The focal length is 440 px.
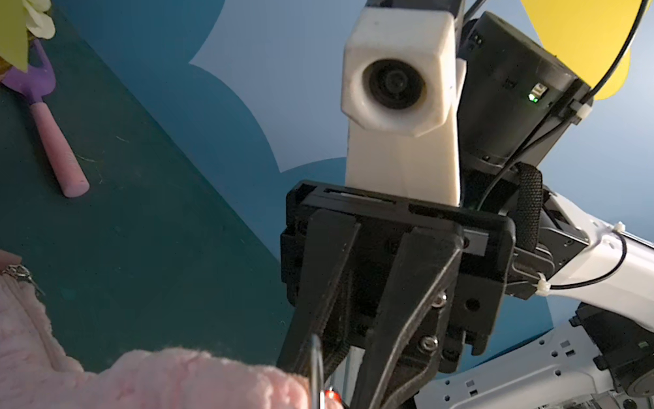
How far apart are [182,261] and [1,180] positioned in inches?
7.78

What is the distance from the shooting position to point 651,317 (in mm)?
386

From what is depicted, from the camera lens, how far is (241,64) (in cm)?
64.1

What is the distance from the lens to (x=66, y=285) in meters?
0.386

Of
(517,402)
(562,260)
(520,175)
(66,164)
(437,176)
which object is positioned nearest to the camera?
(437,176)

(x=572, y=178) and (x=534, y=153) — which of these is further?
(x=572, y=178)

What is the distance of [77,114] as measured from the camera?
1.686ft

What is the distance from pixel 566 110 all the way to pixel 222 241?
1.566 feet

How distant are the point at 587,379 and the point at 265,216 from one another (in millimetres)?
482

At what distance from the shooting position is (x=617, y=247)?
0.342m

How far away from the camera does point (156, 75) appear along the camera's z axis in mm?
655

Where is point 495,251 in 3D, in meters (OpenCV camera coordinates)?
(0.076, 0.021, 0.197)

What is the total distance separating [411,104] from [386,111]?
1.0cm

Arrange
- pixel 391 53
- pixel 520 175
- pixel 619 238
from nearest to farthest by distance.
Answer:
pixel 391 53 < pixel 520 175 < pixel 619 238

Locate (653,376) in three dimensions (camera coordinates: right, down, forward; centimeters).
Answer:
(31.7, 15.7, 42.1)

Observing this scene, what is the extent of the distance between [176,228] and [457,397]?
0.386 metres

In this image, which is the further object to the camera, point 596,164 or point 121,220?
point 596,164

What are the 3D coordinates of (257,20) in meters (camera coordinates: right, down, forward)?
(-0.098, -0.238, 0.621)

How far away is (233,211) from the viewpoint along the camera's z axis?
2.218 ft

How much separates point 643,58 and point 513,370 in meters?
0.422

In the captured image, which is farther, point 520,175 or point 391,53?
point 520,175

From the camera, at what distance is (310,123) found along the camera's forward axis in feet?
2.173

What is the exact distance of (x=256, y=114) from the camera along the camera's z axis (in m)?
0.663
